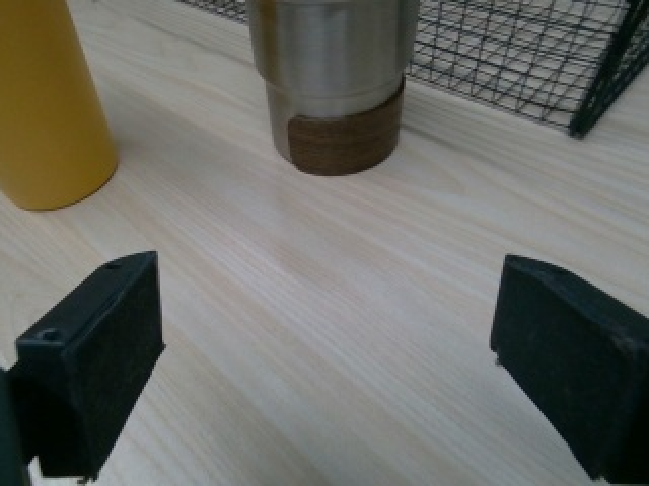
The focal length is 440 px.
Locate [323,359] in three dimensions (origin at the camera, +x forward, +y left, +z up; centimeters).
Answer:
(15.3, 0.1, -4.0)

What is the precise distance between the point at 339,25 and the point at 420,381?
0.128 m

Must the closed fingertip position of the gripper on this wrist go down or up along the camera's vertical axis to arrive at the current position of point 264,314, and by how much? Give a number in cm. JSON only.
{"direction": "down", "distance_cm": 2.1}

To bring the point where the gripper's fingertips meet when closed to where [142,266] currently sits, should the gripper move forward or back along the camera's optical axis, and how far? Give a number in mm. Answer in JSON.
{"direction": "back", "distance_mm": 30}

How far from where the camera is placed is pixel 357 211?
200 mm

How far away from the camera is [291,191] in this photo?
21.0cm

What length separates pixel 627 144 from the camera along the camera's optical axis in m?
0.224

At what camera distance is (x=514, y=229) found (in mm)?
190

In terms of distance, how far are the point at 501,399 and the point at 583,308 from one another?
80mm

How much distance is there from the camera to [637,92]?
25.3 centimetres

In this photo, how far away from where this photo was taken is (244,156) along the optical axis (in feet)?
0.751

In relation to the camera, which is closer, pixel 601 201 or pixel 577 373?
pixel 577 373

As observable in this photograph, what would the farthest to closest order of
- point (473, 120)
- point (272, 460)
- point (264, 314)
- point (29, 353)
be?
1. point (473, 120)
2. point (264, 314)
3. point (272, 460)
4. point (29, 353)

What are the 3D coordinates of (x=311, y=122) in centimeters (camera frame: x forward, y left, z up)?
(19.5, 0.6, 5.3)

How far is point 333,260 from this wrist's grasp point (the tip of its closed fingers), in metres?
0.069

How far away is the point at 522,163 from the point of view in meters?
0.218

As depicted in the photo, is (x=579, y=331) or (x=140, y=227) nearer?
(x=579, y=331)

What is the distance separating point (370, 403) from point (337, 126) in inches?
4.58

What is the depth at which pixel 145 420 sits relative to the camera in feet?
0.457

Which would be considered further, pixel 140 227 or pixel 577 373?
pixel 140 227

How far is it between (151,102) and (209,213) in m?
0.116

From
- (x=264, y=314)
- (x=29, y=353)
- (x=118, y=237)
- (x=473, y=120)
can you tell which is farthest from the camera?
(x=473, y=120)

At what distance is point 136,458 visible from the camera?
5.18 inches

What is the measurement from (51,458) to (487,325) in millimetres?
139

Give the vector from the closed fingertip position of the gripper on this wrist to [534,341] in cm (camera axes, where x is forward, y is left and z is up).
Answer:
(-2.7, -4.0, -1.2)

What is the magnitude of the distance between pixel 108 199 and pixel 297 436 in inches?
5.87

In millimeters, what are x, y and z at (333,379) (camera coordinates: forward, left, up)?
(148, -3, -46)
